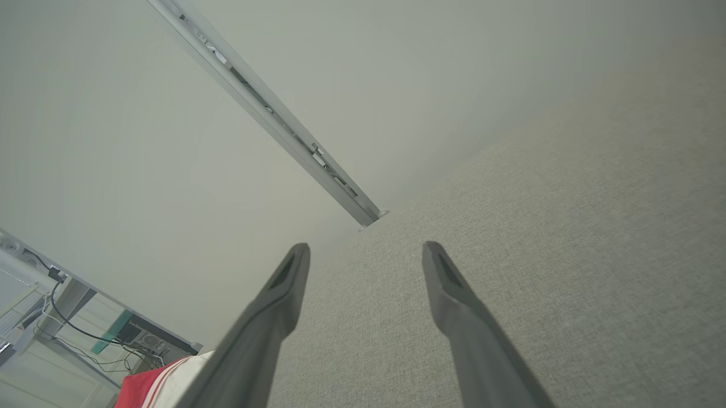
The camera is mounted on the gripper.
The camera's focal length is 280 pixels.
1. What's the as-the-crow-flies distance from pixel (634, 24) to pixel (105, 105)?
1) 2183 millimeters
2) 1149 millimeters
2
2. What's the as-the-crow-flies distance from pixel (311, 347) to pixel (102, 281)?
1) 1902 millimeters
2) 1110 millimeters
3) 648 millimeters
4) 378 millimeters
2
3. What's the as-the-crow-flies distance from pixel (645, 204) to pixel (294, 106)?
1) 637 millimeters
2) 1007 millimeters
1
